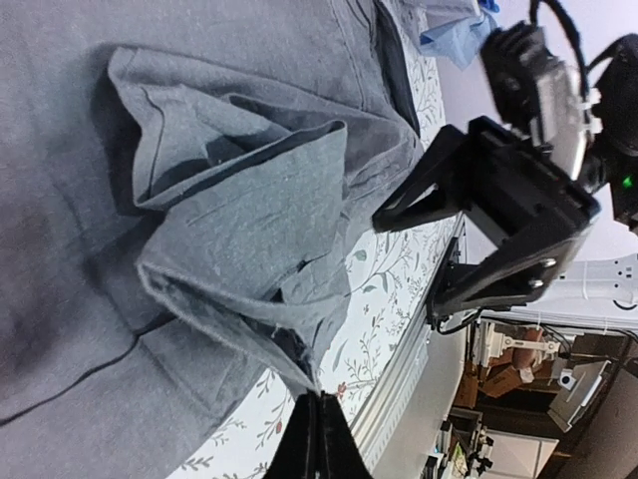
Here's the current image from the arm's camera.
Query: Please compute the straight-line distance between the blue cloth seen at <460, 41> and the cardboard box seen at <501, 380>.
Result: About 4.423 metres, straight-line.
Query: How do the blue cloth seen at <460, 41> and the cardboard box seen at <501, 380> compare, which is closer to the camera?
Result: the blue cloth
